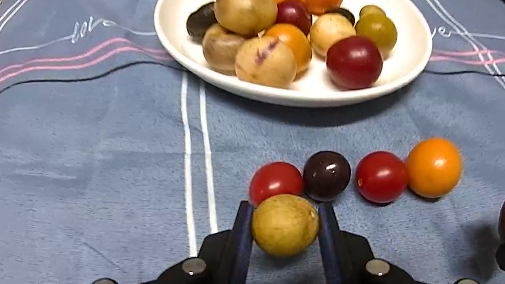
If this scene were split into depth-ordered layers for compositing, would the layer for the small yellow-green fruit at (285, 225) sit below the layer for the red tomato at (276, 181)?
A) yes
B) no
B)
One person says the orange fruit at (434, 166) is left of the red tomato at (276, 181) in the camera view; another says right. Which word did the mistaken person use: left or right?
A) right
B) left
B)
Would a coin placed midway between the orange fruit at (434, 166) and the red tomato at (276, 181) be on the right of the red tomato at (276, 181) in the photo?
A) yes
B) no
A)
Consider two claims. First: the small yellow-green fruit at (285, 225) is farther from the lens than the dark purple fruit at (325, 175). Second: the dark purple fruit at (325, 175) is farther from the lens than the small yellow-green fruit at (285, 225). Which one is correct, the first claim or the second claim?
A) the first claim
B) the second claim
B)
